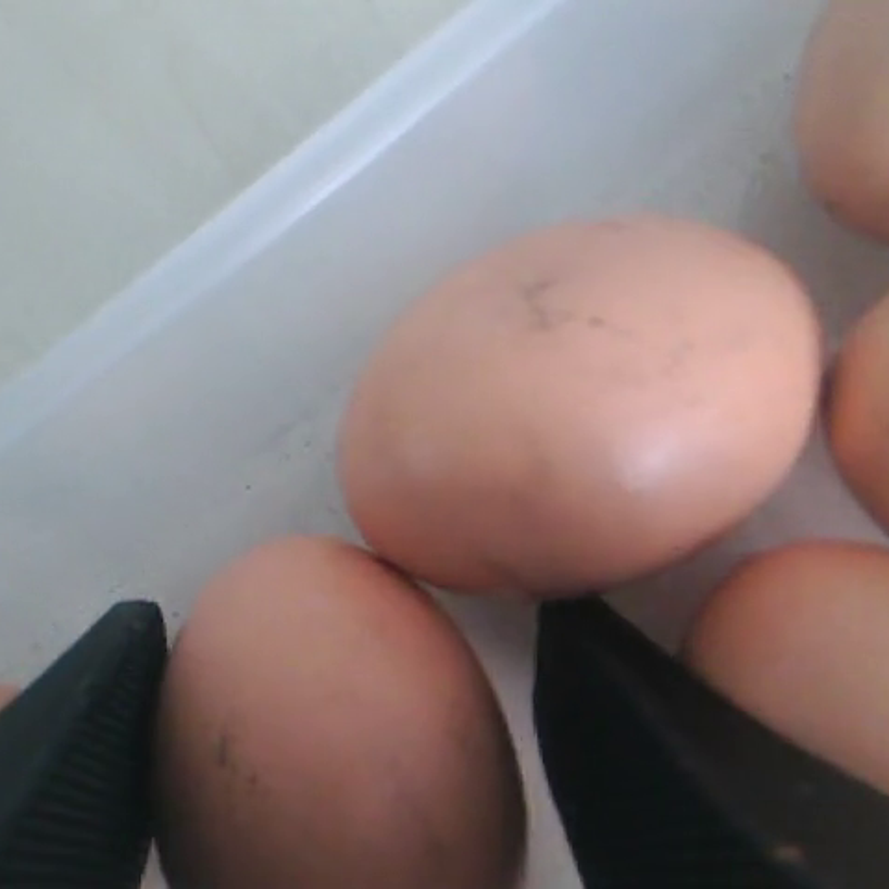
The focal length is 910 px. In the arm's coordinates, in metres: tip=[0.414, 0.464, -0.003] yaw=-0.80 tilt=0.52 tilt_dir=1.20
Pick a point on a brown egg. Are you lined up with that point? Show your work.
Brown egg: at (336, 751)
Spot straight below the gripper: (351, 667)
Gap right in the image ~ 0.006 m
Gap up in the image ~ -0.003 m
Image right, in the arm's axes = (cos(yaw), sin(yaw)) = (cos(-0.80), sin(-0.80)) = (0.697, -0.717)
Image up, in the arm's axes = (-sin(yaw), cos(yaw)) = (0.717, 0.697)
Move = gap right * image right + gap up * image up = 0.006 * (0.697, -0.717) + (-0.003) * (0.717, 0.697) = (0.002, -0.006) m
Goal = tip + move = (0.414, 0.464) + (0.002, -0.006) = (0.416, 0.458) m
Length of the move = sqrt(0.002**2 + (-0.006)**2) = 0.006 m
Lined up (within 0.02 m)? 0.006 < 0.02, so yes
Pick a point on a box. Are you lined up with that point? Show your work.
Box: at (167, 439)
Spot straight below the gripper: (351, 667)
Gap right in the image ~ -0.036 m
Gap up in the image ~ 0.032 m
Image right, in the arm's axes = (cos(yaw), sin(yaw)) = (cos(-0.80), sin(-0.80)) = (0.697, -0.717)
Image up, in the arm's axes = (-sin(yaw), cos(yaw)) = (0.717, 0.697)
Move = gap right * image right + gap up * image up = -0.036 * (0.697, -0.717) + 0.032 * (0.717, 0.697) = (-0.002, 0.048) m
Goal = tip + move = (0.414, 0.464) + (-0.002, 0.048) = (0.412, 0.512) m
Length of the move = sqrt((-0.002)**2 + 0.048**2) = 0.048 m
Lined up (within 0.02 m)? 0.048 >= 0.02, so no
